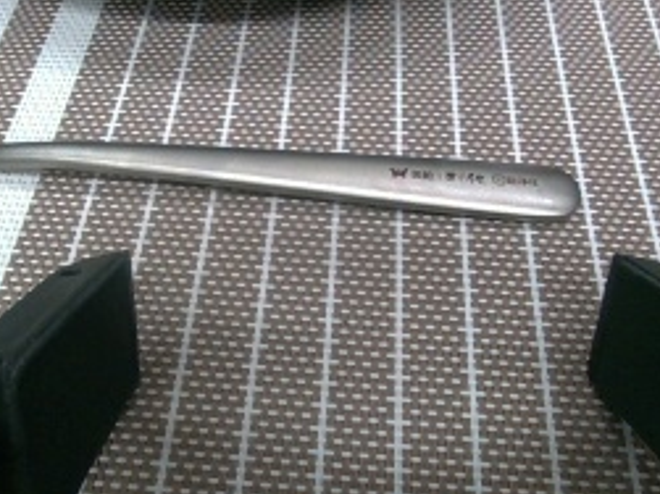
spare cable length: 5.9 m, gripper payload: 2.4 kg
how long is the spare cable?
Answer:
5.9 m
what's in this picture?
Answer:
A metal utensil handle lying on a woven, striped surface, with two dark gripper fingers at the lower left and right edges.
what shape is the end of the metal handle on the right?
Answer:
It's rounded off, like a blunt, smooth tip.
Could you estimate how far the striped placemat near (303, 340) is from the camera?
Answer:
~10.2 cm
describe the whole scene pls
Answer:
A silver metal handle with small dark markings lies across a brown and white woven mat with pale stripes. Black gripper fingers come in from the left and right edges, and a dark object is just visible at the top.
